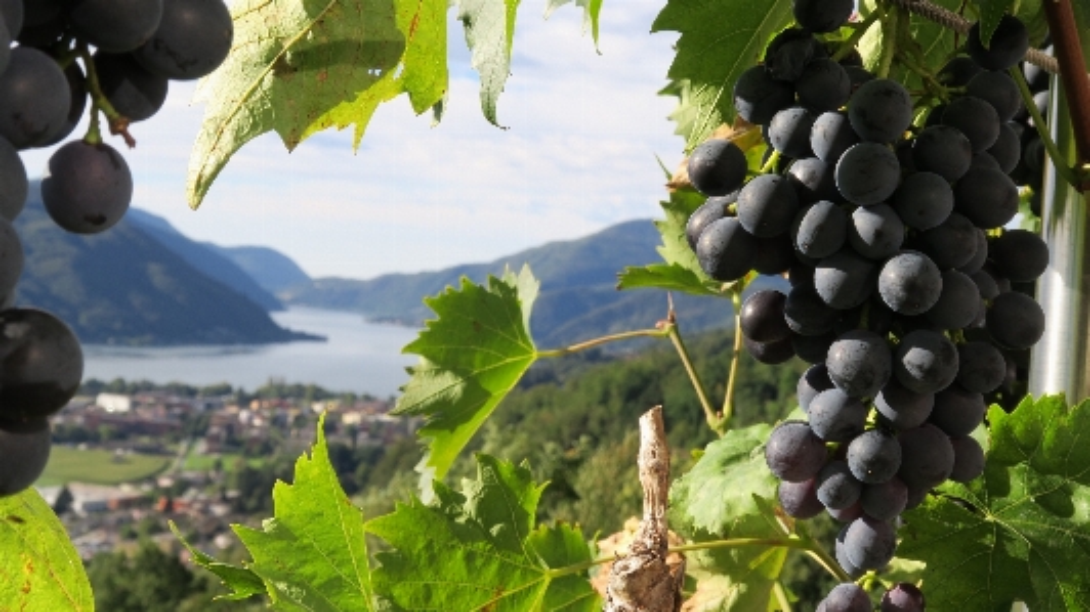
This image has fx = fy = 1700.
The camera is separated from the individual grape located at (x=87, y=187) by 349 millimeters.
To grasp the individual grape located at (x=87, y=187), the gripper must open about 18 millimeters.
